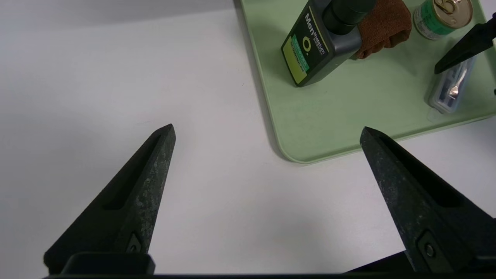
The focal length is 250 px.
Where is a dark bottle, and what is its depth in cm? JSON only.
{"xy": [322, 42], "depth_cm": 24.0}
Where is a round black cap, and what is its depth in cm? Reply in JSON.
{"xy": [345, 12], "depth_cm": 20.6}
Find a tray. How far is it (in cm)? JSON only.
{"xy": [371, 94], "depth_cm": 34.8}
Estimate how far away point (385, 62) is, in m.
0.36
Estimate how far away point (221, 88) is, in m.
0.32
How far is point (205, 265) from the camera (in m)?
0.28
